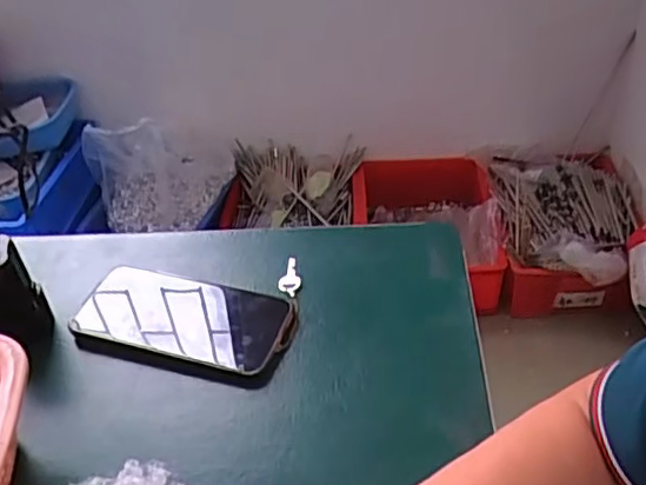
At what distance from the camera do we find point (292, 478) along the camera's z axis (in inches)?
17.04

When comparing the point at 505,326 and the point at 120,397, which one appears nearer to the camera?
the point at 120,397

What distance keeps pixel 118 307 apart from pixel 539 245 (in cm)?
107.2

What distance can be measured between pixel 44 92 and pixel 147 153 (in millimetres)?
270

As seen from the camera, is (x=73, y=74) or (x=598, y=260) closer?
(x=598, y=260)

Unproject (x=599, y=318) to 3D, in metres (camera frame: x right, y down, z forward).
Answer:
(0.580, 0.159, 1.464)

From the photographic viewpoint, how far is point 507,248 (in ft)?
4.603

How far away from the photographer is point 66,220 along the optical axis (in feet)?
5.071

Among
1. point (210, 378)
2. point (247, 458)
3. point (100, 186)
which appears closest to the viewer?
point (247, 458)

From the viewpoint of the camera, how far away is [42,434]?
48.0cm

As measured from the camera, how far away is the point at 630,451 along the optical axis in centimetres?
34.5

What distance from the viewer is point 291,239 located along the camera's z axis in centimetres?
60.3

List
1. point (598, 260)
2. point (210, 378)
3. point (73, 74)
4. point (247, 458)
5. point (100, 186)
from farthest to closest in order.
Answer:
point (73, 74) > point (100, 186) > point (598, 260) > point (210, 378) > point (247, 458)

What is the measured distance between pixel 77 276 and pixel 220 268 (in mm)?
122

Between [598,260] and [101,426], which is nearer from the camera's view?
[101,426]

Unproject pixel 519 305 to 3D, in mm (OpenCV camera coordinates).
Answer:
(409, 131, 1454)

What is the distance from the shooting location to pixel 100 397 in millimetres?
504

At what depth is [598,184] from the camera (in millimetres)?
1557

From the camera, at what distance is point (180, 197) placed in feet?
5.018

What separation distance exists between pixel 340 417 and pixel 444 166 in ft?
4.225

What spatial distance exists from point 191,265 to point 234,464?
7.77 inches

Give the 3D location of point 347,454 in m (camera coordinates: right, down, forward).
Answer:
(0.016, 0.136, 0.446)

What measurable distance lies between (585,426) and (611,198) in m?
1.258
